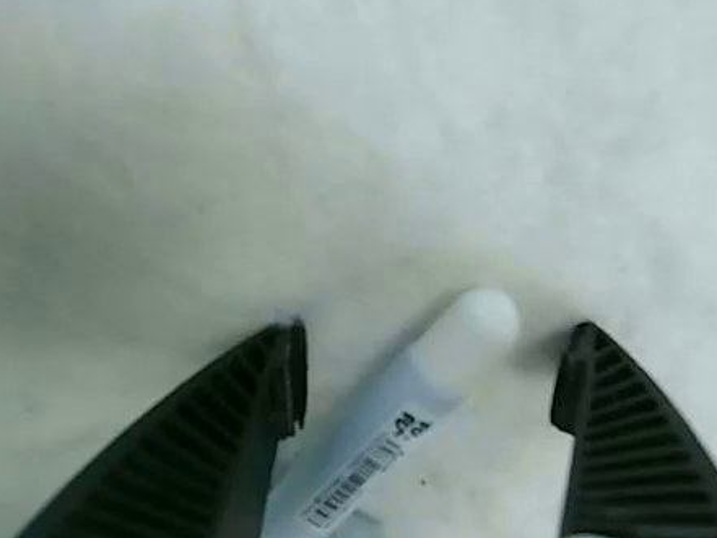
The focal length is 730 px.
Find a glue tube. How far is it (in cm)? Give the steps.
Pixel: (399, 408)
Edges: (342, 419), (389, 466)
Size in the image = sqrt((389 - 342)^2 + (466 - 419)^2) = 66 px
Actual size: about 1.2 cm
Distance from the camera = focal length * actual size / size in the image = 730 * 1.2 / 66 = 13.3 cm
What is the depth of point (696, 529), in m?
0.088
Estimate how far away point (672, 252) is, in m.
0.122
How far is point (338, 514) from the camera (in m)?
0.137
